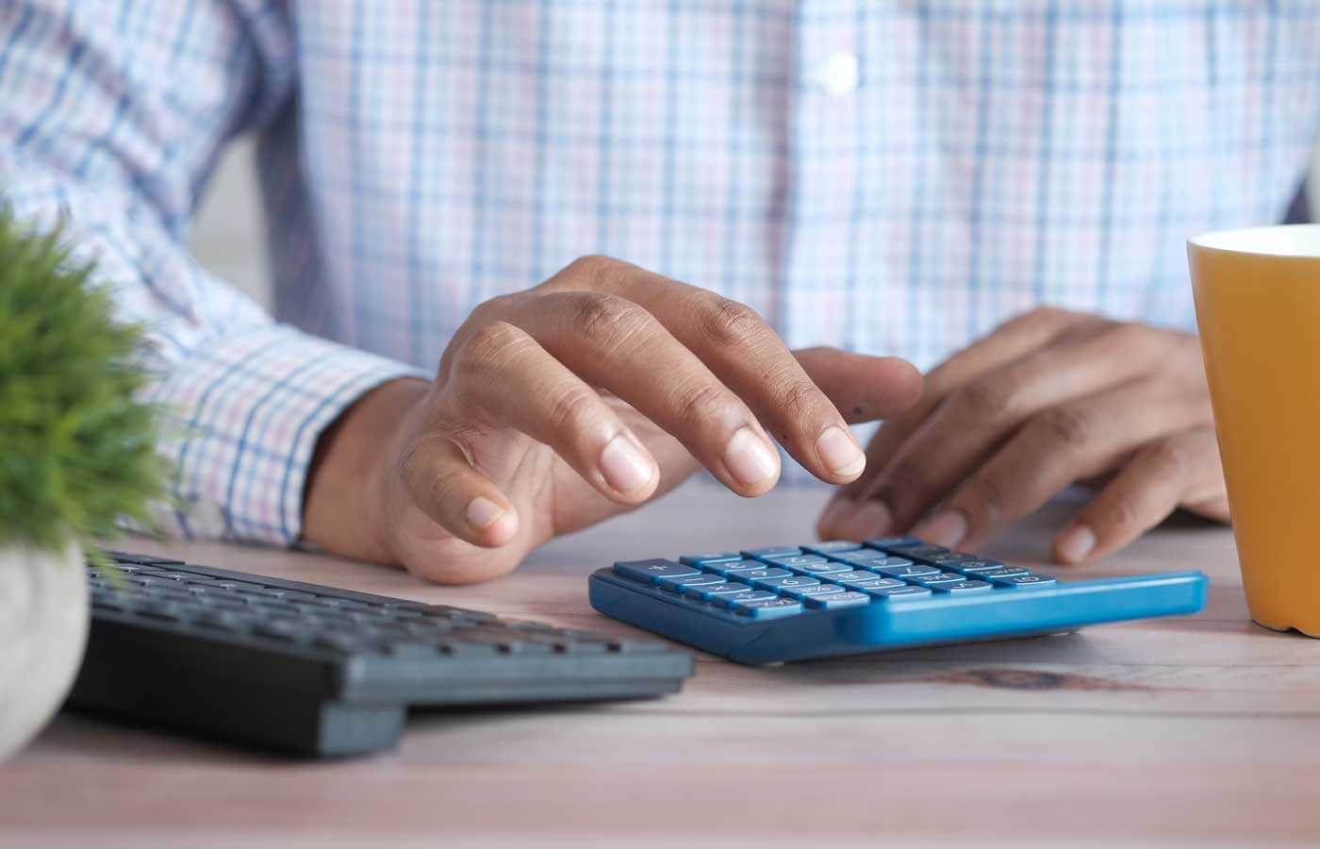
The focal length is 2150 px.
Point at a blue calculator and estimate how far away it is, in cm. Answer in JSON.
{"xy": [865, 600], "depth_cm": 64.4}
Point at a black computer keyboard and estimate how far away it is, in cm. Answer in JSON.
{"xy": [329, 657], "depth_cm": 53.7}
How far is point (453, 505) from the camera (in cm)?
71.2
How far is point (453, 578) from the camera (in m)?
0.764
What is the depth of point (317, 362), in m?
0.935
